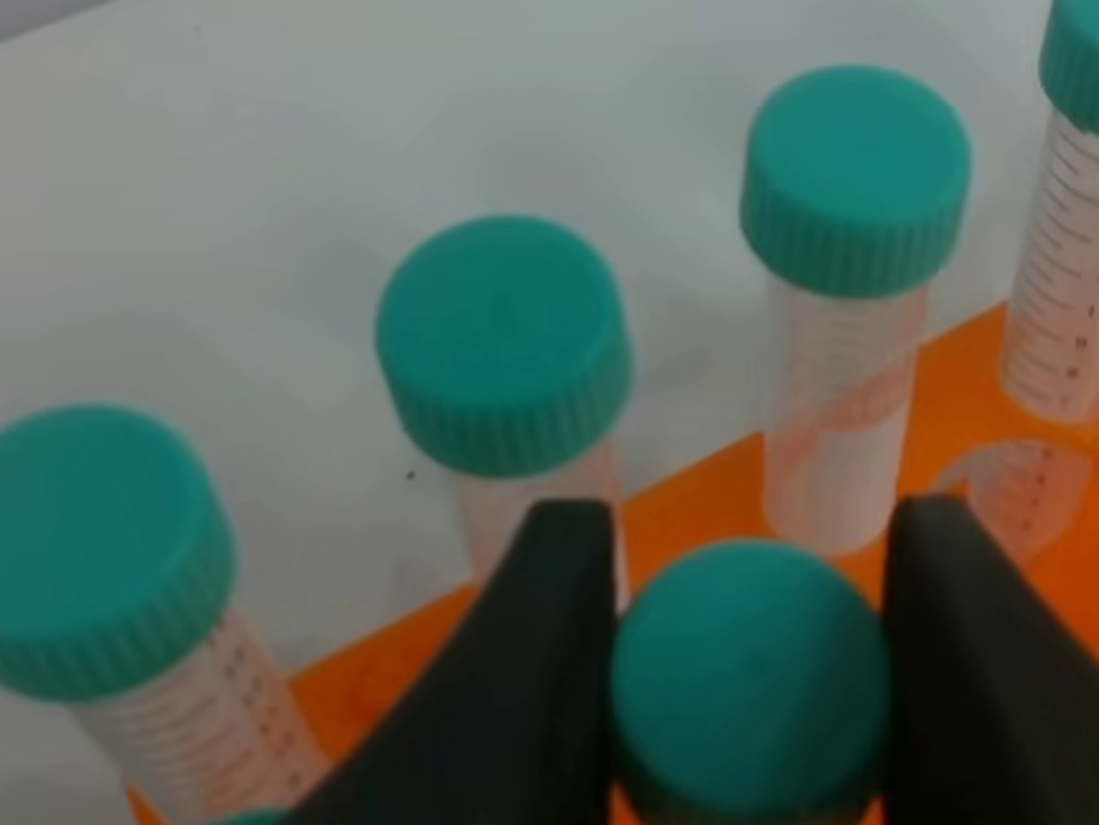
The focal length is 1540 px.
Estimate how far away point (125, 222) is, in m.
0.329
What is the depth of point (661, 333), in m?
0.300
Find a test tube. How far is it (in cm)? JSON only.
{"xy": [747, 699], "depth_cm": 10.1}
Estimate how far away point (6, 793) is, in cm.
23.5
